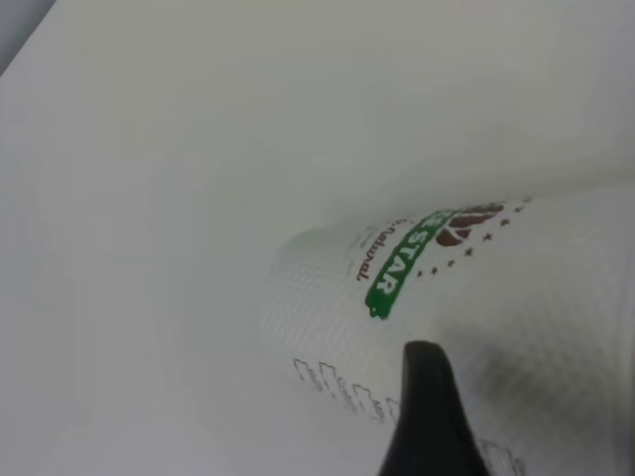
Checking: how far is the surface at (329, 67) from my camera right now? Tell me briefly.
It's about 27.1 cm away.
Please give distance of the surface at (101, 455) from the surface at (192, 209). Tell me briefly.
About 16.9 cm, straight-line.
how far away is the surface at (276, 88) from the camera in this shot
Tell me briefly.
Looks like 28.9 cm.
